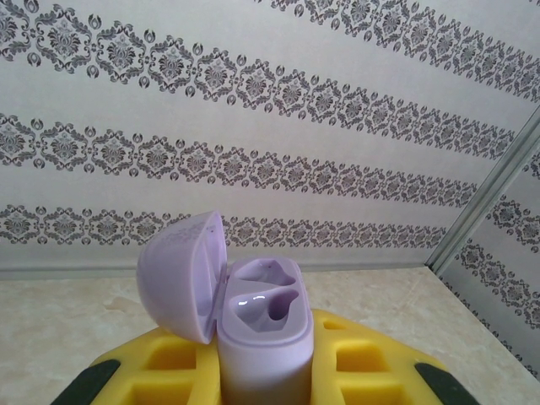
Looking at the surface at (501, 42) and the lilac charging case located at (263, 342), what sits nearer the lens is the lilac charging case located at (263, 342).
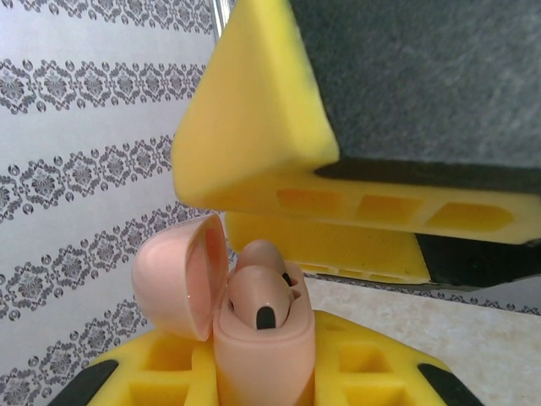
Looking at the surface at (116, 247) and the pale pink charging case located at (262, 355), what sits nearer the lens is the pale pink charging case located at (262, 355).
